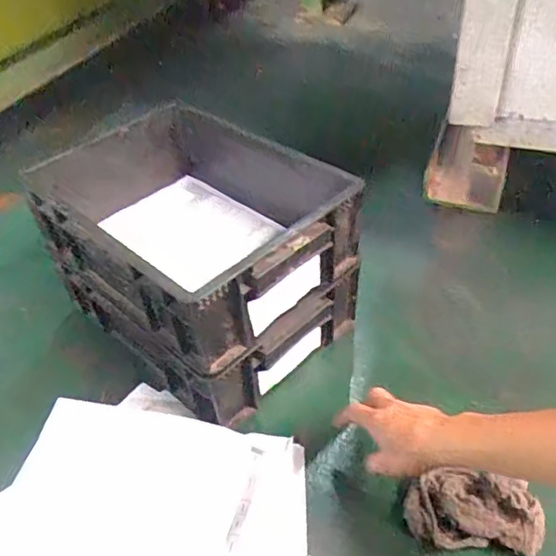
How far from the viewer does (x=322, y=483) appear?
582 mm

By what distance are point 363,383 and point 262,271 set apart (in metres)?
0.242

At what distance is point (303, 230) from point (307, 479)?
25.9cm

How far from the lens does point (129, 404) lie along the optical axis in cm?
66.9

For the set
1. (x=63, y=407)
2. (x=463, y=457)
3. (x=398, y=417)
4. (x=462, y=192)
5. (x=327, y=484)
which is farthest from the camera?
(x=462, y=192)

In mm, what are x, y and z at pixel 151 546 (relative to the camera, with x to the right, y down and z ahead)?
(-124, 264, 557)

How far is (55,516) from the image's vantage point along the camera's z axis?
57.9 cm

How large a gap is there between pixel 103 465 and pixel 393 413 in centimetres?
32.2

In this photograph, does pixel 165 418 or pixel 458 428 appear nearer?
pixel 458 428

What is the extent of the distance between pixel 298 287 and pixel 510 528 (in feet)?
1.051

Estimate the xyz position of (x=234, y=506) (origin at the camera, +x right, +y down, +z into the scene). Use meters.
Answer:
(-0.044, 0.233, 0.576)

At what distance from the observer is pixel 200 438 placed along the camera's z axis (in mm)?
620

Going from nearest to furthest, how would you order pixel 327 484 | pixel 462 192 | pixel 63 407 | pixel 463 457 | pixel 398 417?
1. pixel 463 457
2. pixel 398 417
3. pixel 327 484
4. pixel 63 407
5. pixel 462 192

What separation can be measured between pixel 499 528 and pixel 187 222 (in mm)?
539

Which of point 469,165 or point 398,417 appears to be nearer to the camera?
point 398,417

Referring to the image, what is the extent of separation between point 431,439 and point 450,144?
0.464 meters

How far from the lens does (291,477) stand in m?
0.588

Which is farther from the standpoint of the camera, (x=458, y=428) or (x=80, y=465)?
(x=80, y=465)

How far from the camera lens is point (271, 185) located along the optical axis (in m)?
0.740

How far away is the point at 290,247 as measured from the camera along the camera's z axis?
1.788 ft

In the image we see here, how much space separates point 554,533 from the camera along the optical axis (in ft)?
1.701

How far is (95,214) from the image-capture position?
772 millimetres

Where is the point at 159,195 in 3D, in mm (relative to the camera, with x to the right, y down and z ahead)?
(-173, -121, 834)
